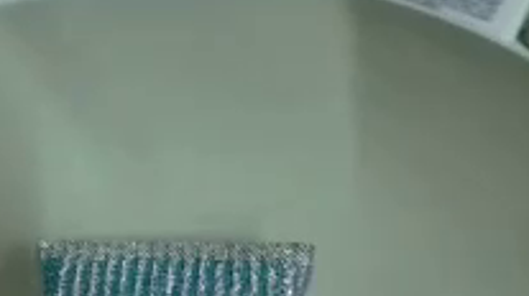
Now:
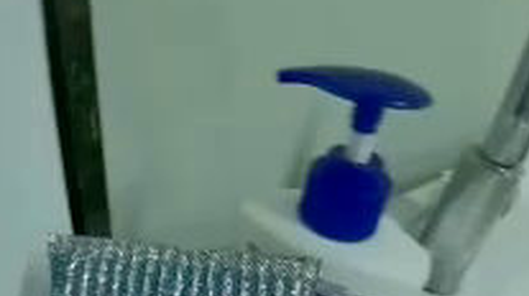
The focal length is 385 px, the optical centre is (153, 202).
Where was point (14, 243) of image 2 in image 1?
out of view
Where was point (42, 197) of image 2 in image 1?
out of view
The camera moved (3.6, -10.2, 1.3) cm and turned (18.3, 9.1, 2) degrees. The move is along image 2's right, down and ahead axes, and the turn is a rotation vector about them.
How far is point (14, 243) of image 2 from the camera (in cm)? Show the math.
Match in image 1: out of view, so can't triangulate
Depth ≈ 16.9 cm
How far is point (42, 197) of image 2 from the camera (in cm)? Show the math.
Match in image 1: out of view, so can't triangulate
Depth ≈ 16.3 cm
